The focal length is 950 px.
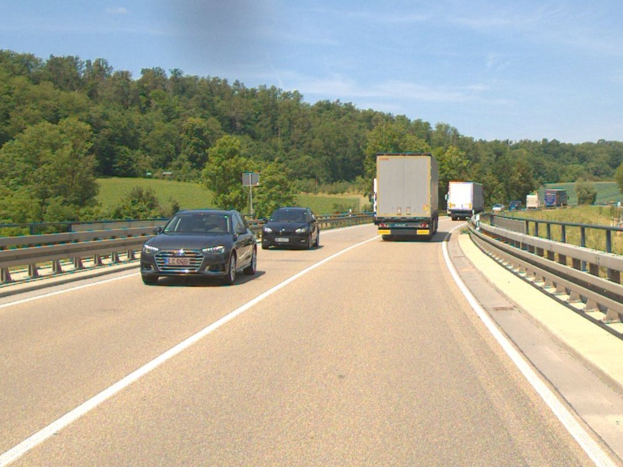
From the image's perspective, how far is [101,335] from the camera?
11954mm

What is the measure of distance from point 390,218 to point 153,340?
32.3 m

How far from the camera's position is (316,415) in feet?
23.5

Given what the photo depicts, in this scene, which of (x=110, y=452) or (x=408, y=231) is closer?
(x=110, y=452)

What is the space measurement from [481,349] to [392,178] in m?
32.9

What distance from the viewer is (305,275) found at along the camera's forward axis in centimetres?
2246

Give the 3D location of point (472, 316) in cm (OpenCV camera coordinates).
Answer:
(237, 118, 1400)

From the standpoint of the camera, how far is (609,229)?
54.1 feet

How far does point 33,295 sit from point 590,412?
38.8ft

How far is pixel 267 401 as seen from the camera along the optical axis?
7781 mm

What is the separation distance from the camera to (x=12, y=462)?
6.00 m

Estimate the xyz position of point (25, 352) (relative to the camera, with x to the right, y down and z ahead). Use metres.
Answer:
(-3.05, 1.21, 10.58)

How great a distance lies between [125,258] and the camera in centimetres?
2760

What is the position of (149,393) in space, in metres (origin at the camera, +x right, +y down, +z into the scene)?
(-1.33, 1.27, 8.11)

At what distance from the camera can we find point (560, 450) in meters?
6.14

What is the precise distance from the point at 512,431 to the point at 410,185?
1449 inches

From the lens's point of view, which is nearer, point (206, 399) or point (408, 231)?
point (206, 399)

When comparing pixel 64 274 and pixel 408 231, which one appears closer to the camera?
pixel 64 274

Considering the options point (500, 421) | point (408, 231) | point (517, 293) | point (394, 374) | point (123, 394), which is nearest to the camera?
point (500, 421)

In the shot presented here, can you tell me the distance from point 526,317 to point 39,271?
1087cm

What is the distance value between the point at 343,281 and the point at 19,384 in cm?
1234

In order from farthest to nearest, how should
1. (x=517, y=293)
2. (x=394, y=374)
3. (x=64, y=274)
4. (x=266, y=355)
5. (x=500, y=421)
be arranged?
(x=64, y=274) → (x=517, y=293) → (x=266, y=355) → (x=394, y=374) → (x=500, y=421)

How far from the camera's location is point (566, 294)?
51.5 feet
